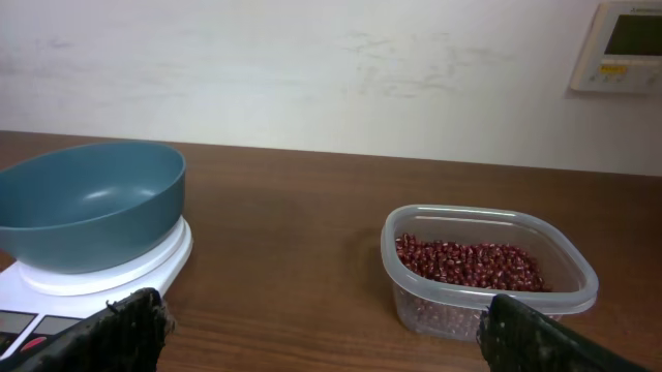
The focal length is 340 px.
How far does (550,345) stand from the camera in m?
0.069

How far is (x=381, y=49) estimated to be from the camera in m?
0.546

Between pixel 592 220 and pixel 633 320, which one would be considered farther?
pixel 592 220

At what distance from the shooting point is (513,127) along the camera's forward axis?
0.585m

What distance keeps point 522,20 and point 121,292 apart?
2.058 feet

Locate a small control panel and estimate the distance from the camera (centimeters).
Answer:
[621,47], 50.2 centimeters

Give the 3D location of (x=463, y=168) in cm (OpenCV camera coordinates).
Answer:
(24.1, -2.9, 59.5)

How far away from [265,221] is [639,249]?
1.527 feet

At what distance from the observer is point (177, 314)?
302mm

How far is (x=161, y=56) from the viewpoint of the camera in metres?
0.585

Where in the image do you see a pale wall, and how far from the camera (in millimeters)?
(309, 71), 574 millimeters

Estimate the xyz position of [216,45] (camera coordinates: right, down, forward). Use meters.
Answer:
(-0.189, -0.237, 0.569)

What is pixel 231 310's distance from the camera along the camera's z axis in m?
0.309

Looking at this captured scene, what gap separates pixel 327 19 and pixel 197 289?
439mm

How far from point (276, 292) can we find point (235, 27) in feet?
1.447

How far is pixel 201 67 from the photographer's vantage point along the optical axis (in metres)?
0.588

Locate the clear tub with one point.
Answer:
(486, 271)

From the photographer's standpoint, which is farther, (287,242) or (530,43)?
(530,43)

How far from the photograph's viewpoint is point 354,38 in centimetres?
54.2

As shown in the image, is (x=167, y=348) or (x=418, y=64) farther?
(x=418, y=64)
